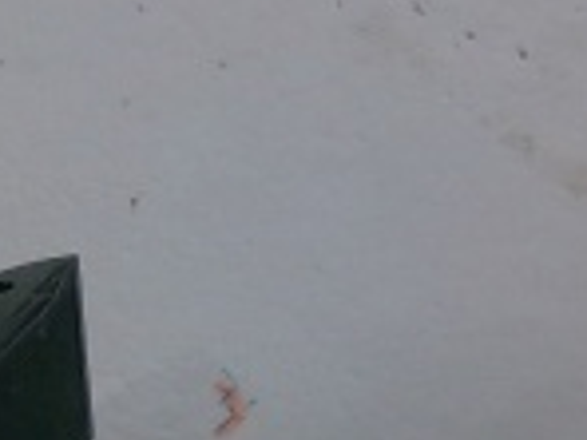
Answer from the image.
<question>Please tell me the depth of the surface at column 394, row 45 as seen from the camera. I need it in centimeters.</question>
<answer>22.2 cm</answer>
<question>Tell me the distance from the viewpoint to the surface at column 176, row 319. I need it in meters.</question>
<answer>0.169 m</answer>
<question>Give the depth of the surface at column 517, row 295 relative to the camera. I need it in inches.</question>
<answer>6.8 in</answer>
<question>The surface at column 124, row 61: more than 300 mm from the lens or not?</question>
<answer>No</answer>
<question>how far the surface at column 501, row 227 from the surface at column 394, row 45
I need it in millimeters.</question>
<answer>63 mm</answer>
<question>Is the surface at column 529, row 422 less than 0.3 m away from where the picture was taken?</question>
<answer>Yes</answer>
